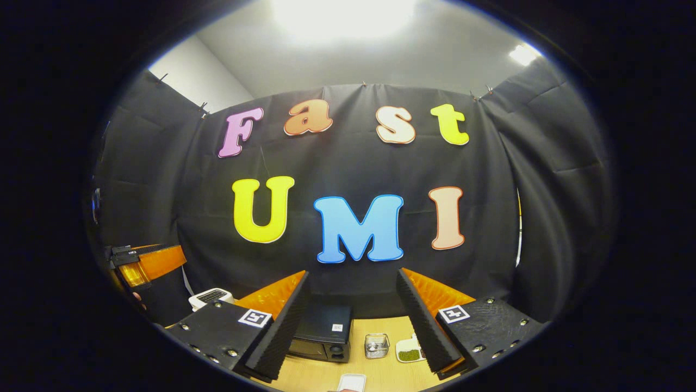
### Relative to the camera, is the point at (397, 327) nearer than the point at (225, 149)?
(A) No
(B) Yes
(B) Yes

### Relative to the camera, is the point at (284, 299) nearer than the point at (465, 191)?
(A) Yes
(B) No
(A) Yes

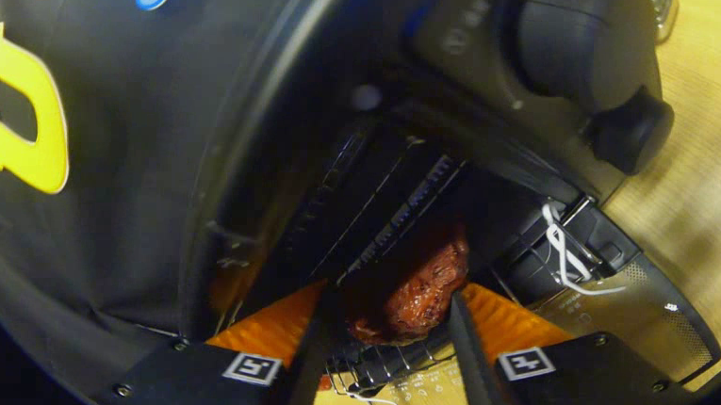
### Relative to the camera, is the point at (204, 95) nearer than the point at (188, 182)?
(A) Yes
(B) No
(A) Yes

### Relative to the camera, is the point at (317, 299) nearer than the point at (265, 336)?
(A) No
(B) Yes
(A) No

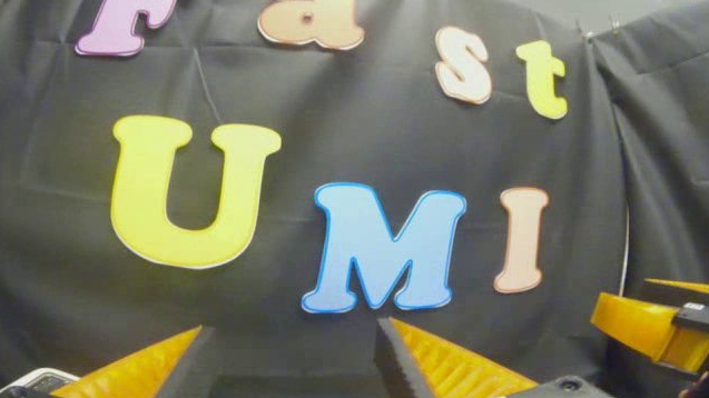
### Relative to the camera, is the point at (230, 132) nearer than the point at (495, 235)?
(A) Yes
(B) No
(A) Yes

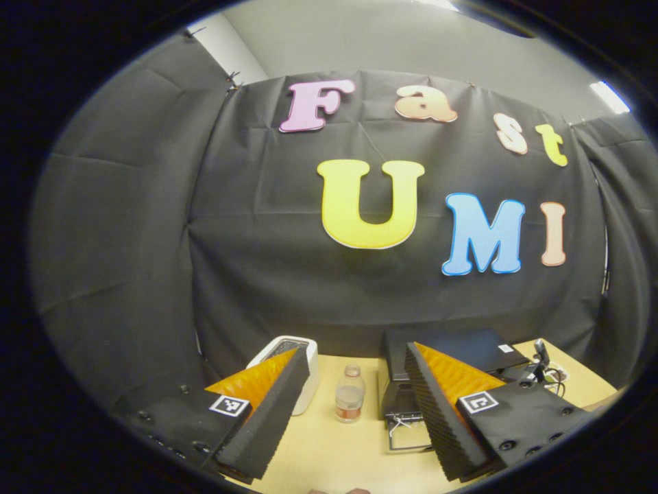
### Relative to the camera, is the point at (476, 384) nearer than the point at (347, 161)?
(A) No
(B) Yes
(B) Yes

